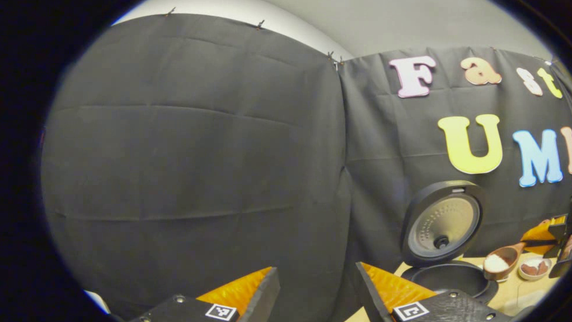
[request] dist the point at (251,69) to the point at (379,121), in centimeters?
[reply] around 75.9 cm
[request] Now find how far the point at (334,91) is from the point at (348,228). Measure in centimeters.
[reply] around 98.2 cm
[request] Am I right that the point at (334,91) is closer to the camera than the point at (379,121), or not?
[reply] nope
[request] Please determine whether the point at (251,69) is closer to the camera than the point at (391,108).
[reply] yep
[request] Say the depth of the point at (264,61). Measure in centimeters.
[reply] around 82.9 cm
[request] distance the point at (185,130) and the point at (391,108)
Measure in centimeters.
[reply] around 102.7 cm
